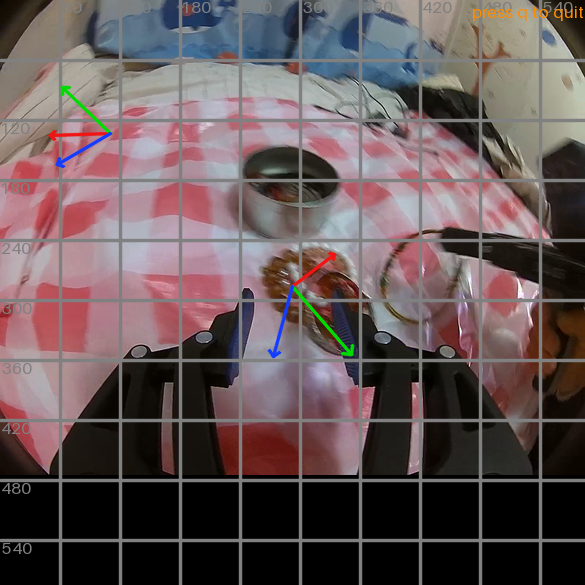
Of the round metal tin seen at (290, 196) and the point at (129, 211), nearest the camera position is the point at (129, 211).
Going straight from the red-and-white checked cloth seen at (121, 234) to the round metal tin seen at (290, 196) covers 16.8 cm.
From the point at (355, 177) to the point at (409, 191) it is 8.3 cm.
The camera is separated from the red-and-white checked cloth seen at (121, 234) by 14.0 cm.
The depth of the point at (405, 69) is 81.8 cm.
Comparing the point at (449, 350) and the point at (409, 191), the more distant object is the point at (409, 191).
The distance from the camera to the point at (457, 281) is 20.0 cm.
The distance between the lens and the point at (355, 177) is 30.5 cm.
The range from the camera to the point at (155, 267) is 13.4 cm.
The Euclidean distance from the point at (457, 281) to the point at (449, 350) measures 18.9 cm.
